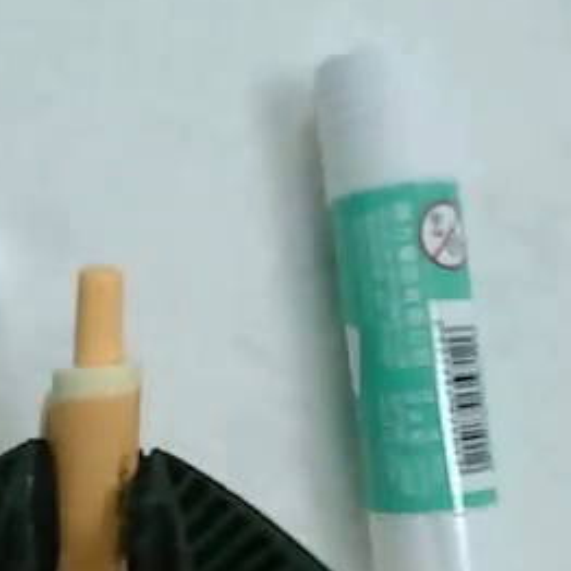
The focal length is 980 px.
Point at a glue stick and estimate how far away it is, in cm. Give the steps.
Position in the image: (389, 171)
Edges: (346, 329), (471, 314)
Size in pixels = sqrt((471 - 346)^2 + (329 - 314)^2) = 126 px
True size: about 2.0 cm
Depth = focal length * true size / size in pixels = 980 * 2.0 / 126 = 15.6 cm
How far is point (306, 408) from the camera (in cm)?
16.7
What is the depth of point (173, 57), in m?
0.168
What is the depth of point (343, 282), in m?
0.165
